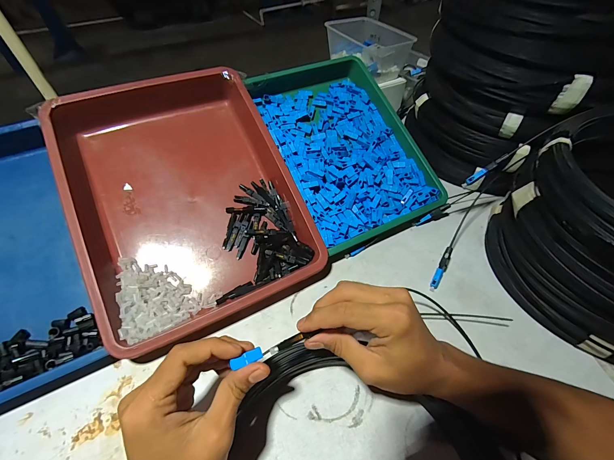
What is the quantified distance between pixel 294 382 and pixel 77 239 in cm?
28.9

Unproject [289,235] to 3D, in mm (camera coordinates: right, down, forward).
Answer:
(-25, 7, 409)

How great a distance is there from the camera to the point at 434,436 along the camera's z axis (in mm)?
276

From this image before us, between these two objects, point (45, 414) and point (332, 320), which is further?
point (45, 414)

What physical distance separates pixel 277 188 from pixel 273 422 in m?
0.295

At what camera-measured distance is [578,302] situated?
28.6 centimetres

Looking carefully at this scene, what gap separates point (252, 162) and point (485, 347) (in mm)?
396

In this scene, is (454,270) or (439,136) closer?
(454,270)

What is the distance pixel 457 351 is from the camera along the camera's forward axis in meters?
0.258

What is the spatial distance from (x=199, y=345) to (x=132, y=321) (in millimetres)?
169

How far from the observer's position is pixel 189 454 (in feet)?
0.608

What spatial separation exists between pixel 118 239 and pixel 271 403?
0.278 metres

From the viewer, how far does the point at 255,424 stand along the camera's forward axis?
285 mm

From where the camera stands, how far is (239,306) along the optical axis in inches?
12.91

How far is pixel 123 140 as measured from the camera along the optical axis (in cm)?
41.7

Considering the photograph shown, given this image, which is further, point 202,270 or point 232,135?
point 232,135

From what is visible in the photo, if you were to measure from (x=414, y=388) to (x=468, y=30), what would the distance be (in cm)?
43.1

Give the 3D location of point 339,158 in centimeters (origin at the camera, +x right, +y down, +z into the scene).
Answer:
(5.4, -11.7, 46.2)

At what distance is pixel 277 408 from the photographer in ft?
0.968

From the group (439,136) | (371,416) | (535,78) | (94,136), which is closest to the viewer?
(371,416)

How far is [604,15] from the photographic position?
289 mm

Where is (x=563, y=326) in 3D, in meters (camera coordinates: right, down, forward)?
(0.287, 0.108, 0.317)

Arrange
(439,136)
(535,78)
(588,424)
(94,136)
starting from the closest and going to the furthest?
(588,424), (535,78), (94,136), (439,136)
